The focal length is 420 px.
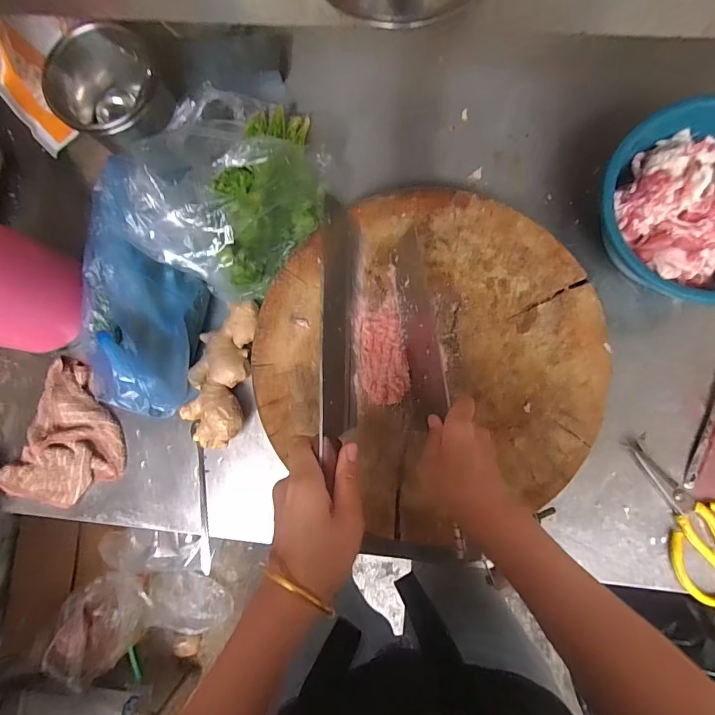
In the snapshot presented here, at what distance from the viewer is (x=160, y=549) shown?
1.020 meters

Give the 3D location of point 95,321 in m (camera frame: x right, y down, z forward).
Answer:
(-0.314, -0.043, 0.501)

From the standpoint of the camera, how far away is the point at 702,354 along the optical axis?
20.66 inches

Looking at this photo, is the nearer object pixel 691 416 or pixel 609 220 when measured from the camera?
pixel 609 220

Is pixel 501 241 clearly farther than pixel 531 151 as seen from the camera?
No

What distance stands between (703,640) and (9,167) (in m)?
1.353

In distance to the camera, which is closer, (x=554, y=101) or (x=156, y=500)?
(x=156, y=500)

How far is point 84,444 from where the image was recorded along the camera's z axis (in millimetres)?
531

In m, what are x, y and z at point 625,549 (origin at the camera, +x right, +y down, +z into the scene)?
(0.325, 0.232, 0.505)

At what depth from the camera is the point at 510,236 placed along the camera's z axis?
19.50 inches

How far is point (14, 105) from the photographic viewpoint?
51.4cm

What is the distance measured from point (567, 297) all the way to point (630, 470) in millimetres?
230

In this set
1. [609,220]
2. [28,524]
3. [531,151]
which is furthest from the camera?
[28,524]

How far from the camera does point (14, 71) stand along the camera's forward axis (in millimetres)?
490

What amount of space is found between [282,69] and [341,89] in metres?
0.085

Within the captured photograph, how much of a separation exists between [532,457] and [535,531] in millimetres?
158

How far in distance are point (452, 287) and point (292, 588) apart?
0.359 m

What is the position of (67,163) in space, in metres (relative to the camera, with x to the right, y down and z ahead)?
(-0.415, -0.277, 0.599)

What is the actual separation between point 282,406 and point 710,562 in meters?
0.537

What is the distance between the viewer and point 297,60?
0.581 metres

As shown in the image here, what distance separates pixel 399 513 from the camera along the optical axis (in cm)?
46.7

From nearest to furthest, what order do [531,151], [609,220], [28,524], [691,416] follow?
1. [609,220]
2. [691,416]
3. [531,151]
4. [28,524]

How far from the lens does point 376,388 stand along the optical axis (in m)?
0.477
